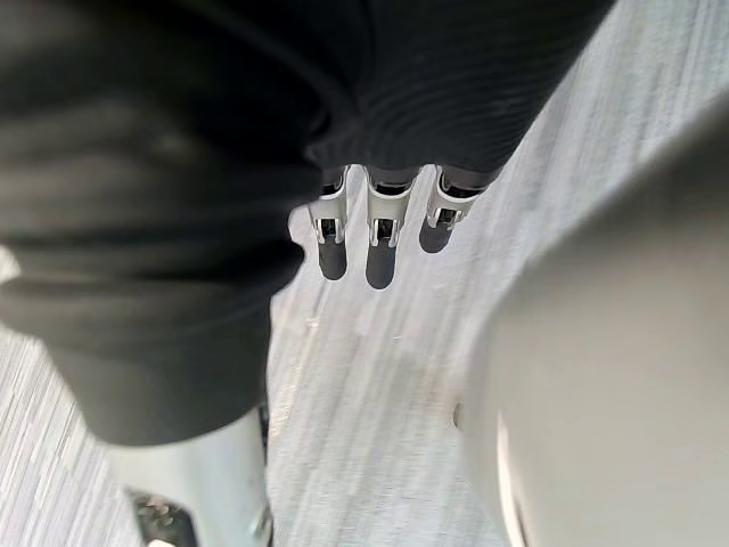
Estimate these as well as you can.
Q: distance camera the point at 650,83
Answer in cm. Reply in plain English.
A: The point at 650,83 has a depth from the camera of 52.2 centimetres.
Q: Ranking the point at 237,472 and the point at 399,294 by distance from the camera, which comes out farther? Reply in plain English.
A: Seen from the camera, of the point at 237,472 and the point at 399,294 the further one is the point at 399,294.
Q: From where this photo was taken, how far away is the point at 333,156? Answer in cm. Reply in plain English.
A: The point at 333,156 has a depth from the camera of 7.0 centimetres.
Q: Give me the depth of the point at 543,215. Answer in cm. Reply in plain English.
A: In this image, the depth of the point at 543,215 is roughly 55.5 centimetres.
